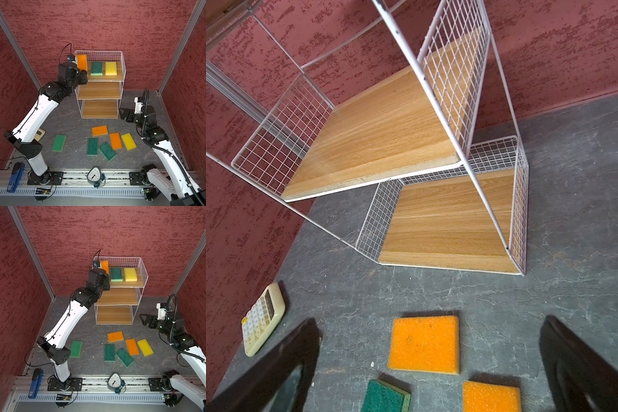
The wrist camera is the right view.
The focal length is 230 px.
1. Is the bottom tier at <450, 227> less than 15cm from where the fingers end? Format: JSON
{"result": false}
